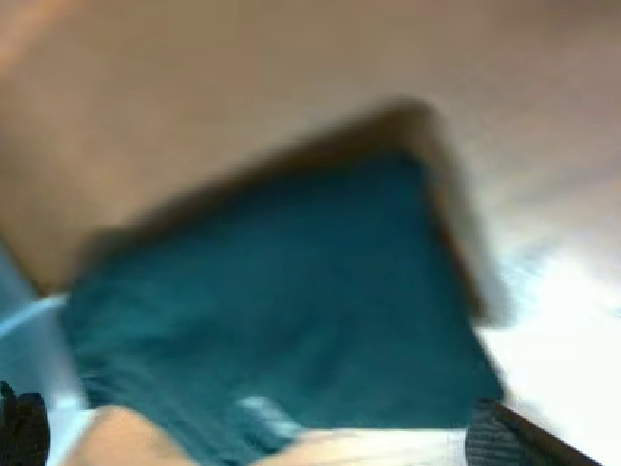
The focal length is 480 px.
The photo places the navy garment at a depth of 203mm.
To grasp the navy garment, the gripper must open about 111mm.
